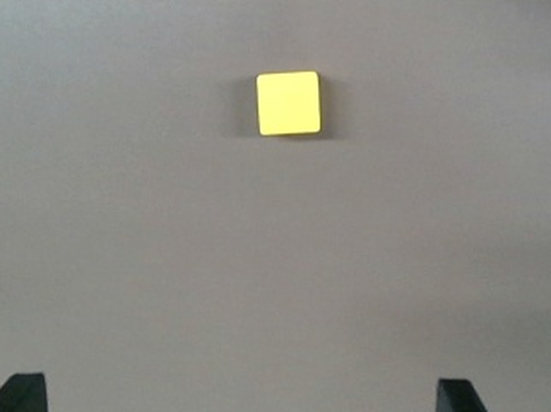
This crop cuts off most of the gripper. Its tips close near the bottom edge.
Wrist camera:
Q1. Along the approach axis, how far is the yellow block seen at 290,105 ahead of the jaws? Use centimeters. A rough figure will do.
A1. 40 centimeters.

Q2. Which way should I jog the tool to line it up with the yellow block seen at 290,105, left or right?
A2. Right.

